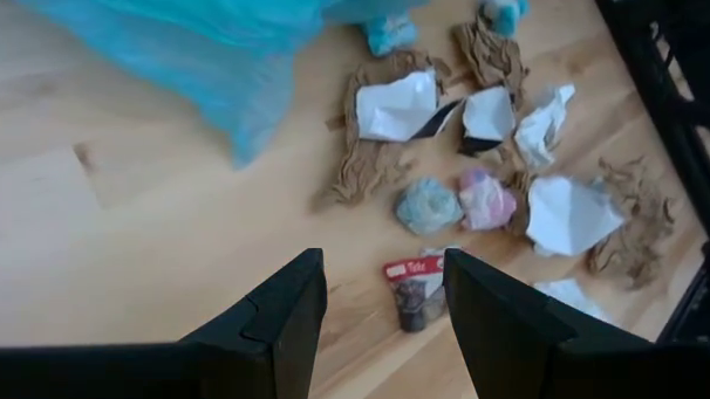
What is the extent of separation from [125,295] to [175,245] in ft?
0.120

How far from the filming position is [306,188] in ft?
0.890

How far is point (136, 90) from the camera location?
0.230m

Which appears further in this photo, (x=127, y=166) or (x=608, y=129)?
(x=608, y=129)

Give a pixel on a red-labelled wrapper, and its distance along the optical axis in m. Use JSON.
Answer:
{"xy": [417, 283], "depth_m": 0.284}

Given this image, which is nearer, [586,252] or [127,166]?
[127,166]

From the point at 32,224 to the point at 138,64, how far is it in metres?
0.100

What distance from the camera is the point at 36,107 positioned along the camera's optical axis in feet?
0.669

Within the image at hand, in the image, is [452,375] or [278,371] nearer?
[278,371]

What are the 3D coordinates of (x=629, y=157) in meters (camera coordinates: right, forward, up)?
(0.369, 0.508, 0.057)

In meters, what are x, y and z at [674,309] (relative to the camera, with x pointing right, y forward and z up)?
(0.407, 0.481, -0.140)

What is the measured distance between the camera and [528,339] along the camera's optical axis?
64mm

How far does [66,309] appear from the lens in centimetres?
19.2

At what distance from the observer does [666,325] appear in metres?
0.464

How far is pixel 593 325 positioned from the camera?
6.3cm

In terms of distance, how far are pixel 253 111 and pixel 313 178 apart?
63mm

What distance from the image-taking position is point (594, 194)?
0.345 m

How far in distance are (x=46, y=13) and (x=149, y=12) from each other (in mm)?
46
